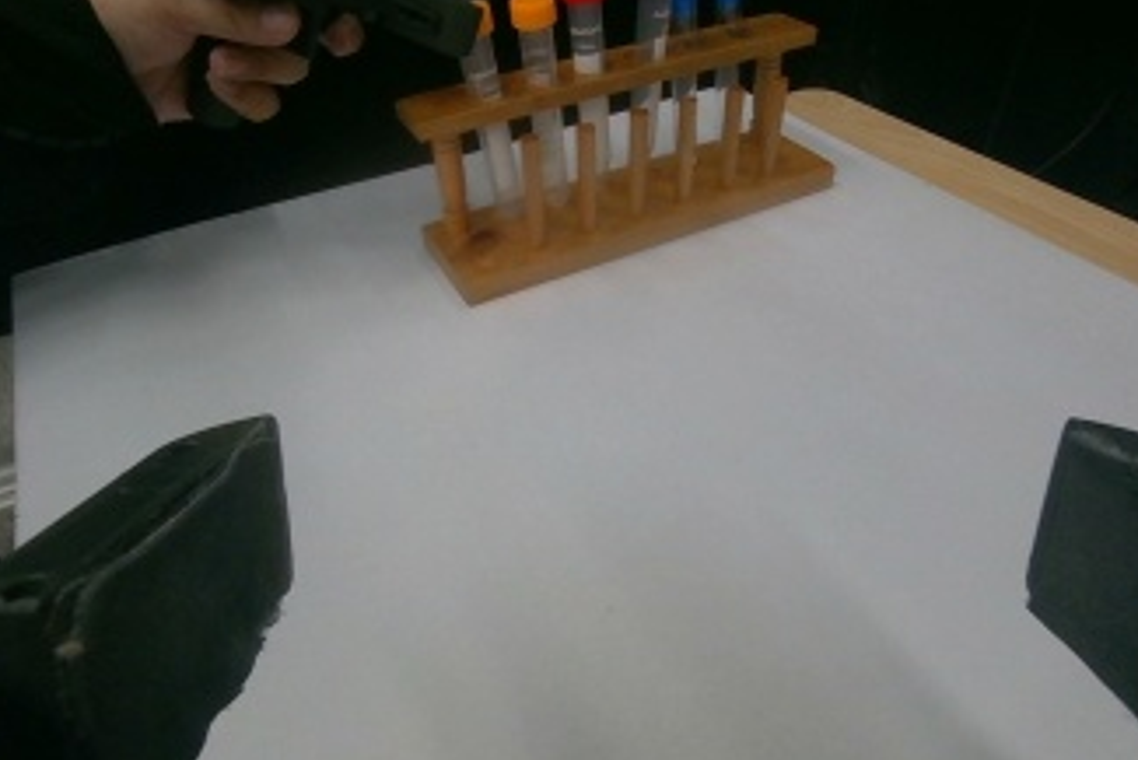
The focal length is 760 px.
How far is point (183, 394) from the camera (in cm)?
34.7
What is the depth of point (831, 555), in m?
0.266
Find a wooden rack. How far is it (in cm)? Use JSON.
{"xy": [670, 194], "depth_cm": 43.0}
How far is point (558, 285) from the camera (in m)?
0.396
